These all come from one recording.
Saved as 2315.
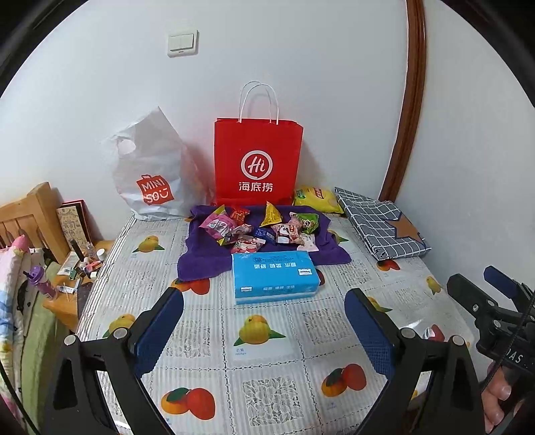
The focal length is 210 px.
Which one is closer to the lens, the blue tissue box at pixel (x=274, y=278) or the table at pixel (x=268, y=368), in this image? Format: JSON {"answer": "table"}
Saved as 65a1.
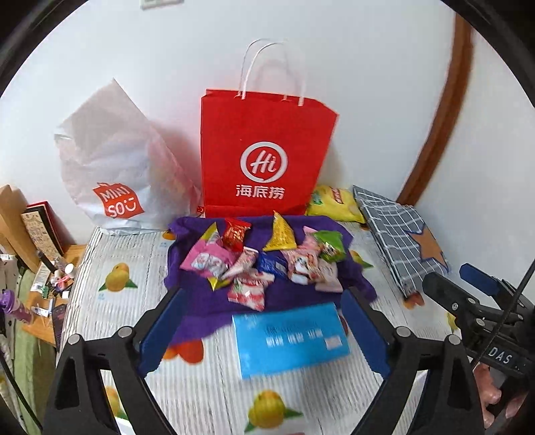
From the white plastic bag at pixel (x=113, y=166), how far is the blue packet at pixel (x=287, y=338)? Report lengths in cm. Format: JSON {"answer_cm": 35.8}
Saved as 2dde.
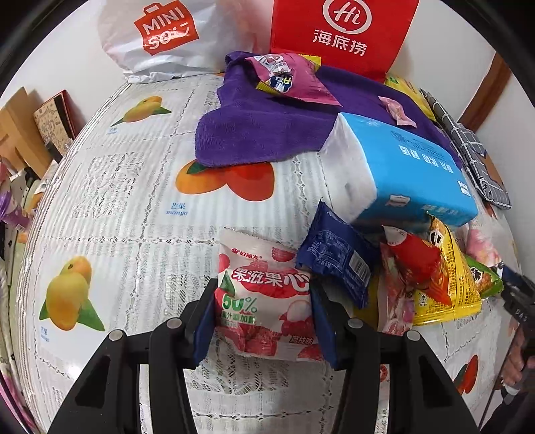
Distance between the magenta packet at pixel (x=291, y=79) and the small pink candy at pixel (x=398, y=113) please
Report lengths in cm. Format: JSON {"answer_cm": 19.0}
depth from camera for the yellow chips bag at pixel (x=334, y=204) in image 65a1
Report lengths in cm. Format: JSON {"answer_cm": 50.1}
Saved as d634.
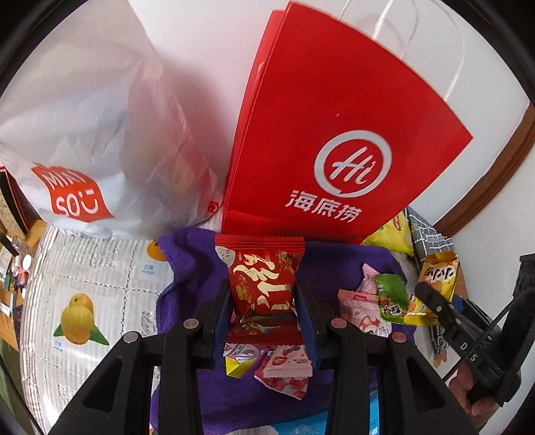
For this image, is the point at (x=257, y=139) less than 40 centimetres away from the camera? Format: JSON {"answer": true}
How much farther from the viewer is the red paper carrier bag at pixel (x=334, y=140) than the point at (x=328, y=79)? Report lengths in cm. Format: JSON {"answer_cm": 4.8}
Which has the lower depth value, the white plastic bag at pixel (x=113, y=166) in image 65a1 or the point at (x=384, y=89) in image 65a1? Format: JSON {"answer": "white plastic bag at pixel (x=113, y=166) in image 65a1"}
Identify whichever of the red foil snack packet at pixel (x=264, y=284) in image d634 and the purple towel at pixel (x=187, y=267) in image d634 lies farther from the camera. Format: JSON {"answer": "purple towel"}
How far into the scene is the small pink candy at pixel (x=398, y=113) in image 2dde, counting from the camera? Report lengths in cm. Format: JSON {"answer_cm": 23.6}
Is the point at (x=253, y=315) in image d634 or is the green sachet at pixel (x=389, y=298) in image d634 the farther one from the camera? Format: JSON {"answer": "green sachet at pixel (x=389, y=298) in image d634"}
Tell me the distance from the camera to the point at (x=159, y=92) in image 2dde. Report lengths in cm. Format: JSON {"answer_cm": 22.9}
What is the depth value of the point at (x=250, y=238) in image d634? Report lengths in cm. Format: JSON {"answer_cm": 12.4}
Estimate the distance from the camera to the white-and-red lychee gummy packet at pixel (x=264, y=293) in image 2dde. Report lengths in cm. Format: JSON {"answer_cm": 9.4}
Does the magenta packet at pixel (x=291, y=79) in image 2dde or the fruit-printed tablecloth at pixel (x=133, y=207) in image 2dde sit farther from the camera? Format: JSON {"answer": "magenta packet"}
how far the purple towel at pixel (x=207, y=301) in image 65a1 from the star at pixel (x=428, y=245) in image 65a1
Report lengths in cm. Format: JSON {"answer_cm": 61.3}
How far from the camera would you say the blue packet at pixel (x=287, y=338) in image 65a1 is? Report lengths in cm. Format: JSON {"answer_cm": 24.2}
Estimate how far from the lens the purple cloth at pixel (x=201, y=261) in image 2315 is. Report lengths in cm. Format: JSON {"answer_cm": 40.3}
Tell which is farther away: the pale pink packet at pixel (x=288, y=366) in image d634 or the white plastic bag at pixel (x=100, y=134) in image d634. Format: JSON {"answer": "pale pink packet"}
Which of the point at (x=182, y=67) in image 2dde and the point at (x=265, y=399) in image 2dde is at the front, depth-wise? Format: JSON {"answer": "point at (x=265, y=399) in image 2dde"}
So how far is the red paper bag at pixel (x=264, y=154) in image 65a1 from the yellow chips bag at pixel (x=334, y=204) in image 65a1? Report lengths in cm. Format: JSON {"answer_cm": 24.5}
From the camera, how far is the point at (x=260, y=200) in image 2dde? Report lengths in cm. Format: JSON {"answer_cm": 15.7}
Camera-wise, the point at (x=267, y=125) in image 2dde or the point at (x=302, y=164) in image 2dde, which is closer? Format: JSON {"answer": "point at (x=267, y=125) in image 2dde"}
